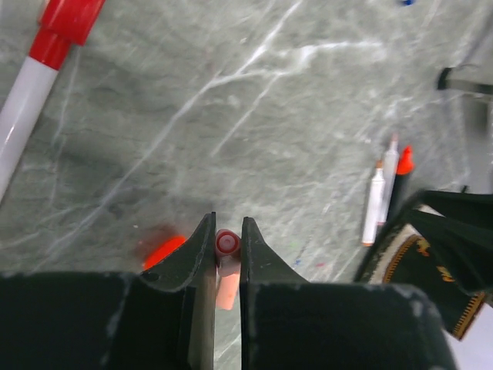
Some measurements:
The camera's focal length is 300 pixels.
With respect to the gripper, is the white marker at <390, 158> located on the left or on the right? The white marker at <390, 158>? right.
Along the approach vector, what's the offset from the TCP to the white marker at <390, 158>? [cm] Something like 13.0 cm.
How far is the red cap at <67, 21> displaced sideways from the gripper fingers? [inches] Should be 1.9 in to the left.
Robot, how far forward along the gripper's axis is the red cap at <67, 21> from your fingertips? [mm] 14 mm.
